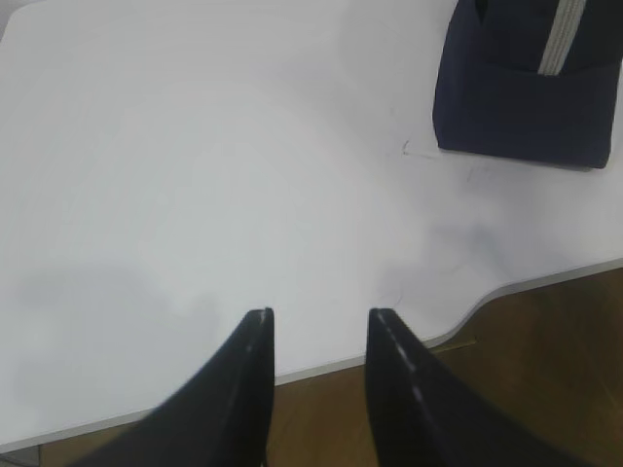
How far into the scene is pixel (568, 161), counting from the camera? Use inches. 15.9 inches or so.
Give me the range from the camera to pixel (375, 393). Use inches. Pixel (375, 393) sits about 4.2 inches away.
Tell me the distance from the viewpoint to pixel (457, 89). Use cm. Roughly 39.2 centimeters from the viewpoint.
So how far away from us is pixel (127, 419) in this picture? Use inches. It's roughly 13.2 inches from the lens.
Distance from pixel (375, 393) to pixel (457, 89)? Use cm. Best guess: 33.6 centimeters.
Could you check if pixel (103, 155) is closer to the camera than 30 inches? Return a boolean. True
